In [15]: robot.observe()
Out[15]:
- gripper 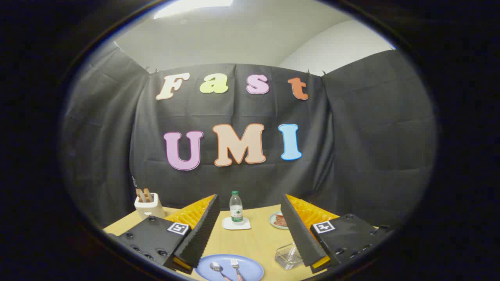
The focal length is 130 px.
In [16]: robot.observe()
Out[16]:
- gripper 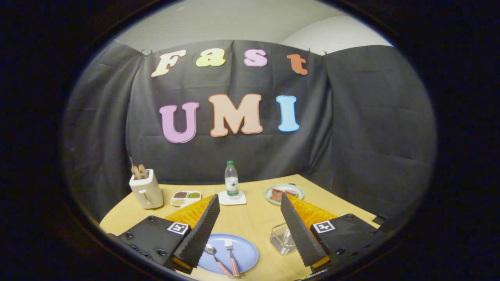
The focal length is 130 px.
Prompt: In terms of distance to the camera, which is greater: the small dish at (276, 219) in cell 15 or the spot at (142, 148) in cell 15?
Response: the spot at (142, 148) in cell 15

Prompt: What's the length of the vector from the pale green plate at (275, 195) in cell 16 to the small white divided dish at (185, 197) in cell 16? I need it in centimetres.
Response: roughly 45.4 centimeters

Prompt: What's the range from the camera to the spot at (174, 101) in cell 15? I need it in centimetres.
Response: Somewhere near 72.2 centimeters.

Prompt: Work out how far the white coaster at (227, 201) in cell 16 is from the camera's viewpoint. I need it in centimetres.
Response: It's roughly 55.1 centimeters from the lens.

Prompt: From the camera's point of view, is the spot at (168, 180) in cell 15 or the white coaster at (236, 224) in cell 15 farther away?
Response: The spot at (168, 180) in cell 15 is further away.

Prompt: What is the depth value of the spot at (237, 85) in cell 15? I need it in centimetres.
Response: About 81.2 centimeters.

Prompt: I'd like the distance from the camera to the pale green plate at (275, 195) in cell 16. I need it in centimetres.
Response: Roughly 55.4 centimeters from the viewpoint.

